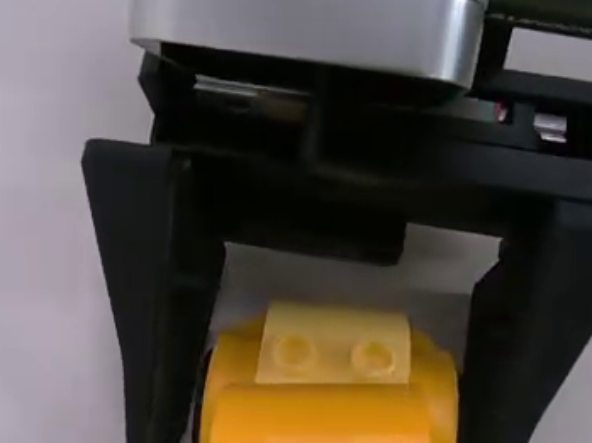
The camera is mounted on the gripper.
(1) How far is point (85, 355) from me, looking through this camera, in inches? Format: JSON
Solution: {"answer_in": 7.1}
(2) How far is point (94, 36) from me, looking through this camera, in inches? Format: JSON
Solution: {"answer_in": 11.2}
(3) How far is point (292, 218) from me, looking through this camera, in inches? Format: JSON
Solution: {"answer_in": 7.0}
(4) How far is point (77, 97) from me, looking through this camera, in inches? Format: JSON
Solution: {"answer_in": 10.1}
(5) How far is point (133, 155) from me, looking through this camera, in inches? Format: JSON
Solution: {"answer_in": 5.3}
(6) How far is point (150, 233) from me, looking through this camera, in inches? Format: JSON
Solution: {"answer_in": 5.3}
